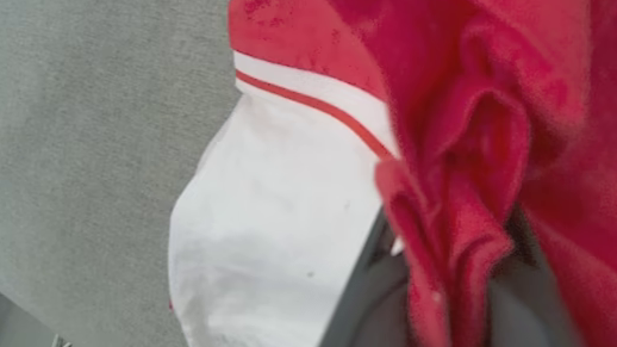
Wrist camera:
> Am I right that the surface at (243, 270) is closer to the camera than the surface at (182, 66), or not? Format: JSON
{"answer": true}
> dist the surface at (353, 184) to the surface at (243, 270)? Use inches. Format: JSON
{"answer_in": 2}
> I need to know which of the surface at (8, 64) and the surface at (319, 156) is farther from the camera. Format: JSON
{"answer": "surface at (8, 64)"}
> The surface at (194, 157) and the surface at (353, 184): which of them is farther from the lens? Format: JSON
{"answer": "surface at (194, 157)"}
